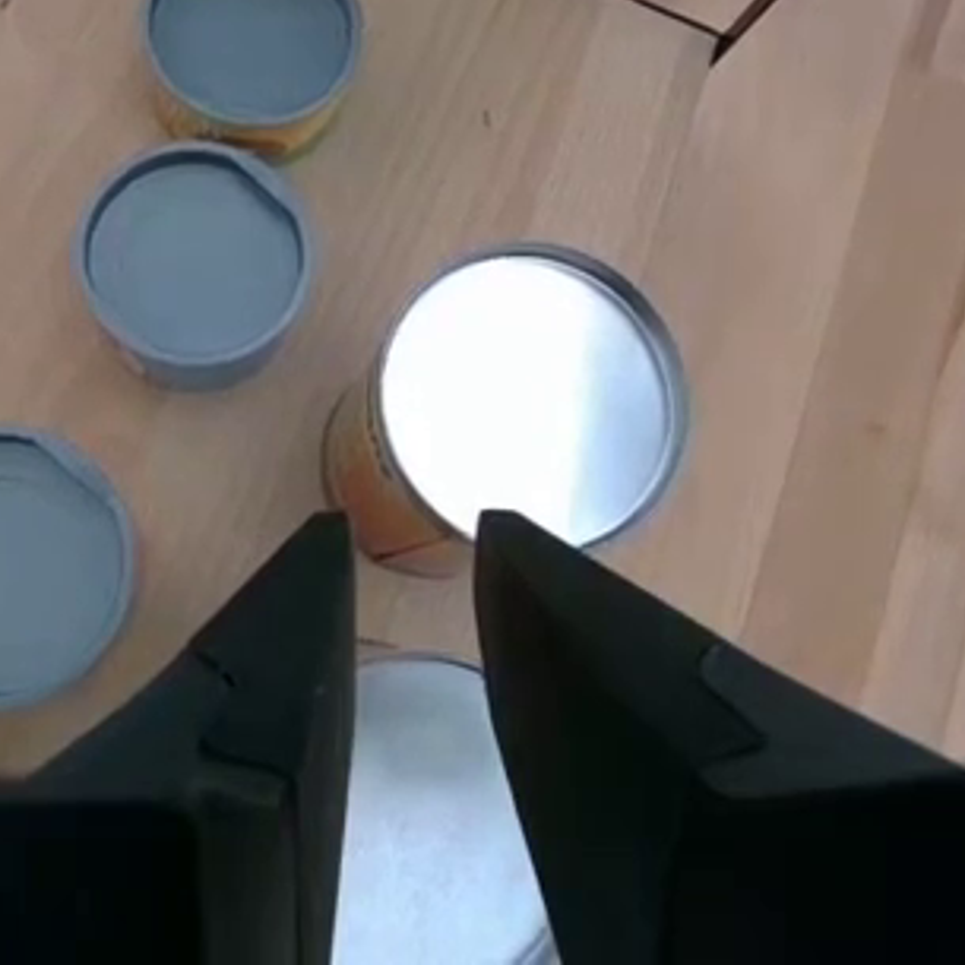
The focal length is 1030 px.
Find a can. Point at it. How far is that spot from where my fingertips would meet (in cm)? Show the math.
Where the fingertips would meet: pixel (438, 566), depth: about 10.9 cm
Can: pixel (254, 14), depth: about 30.2 cm
Ahead = object depth - fingertip depth = 30.2 - 10.9 = 19.3 cm
Right of the fingertips: about -3.5 cm
Down from the fingertips: about -13.0 cm
Distance = sqrt(ahead^2 + right^2 + down^2) = sqrt(19.3^2 + (-3.5)^2 + (-13.0)^2) = 23.5 cm
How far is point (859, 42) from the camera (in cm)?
41.3
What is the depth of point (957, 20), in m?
0.42
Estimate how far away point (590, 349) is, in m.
0.22
